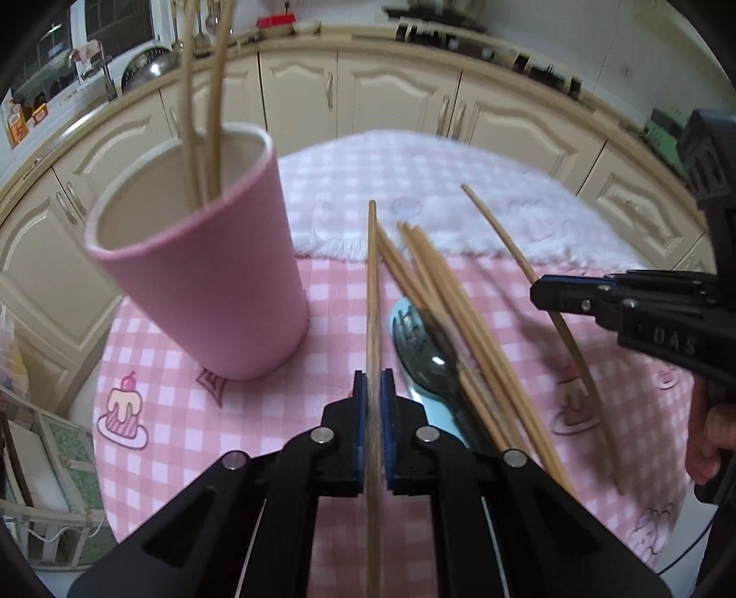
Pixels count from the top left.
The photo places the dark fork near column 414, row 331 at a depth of 6.3 inches.
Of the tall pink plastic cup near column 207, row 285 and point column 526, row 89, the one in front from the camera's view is the tall pink plastic cup near column 207, row 285.
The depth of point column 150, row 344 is 5.9 inches.
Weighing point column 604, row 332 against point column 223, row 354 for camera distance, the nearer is point column 223, row 354.
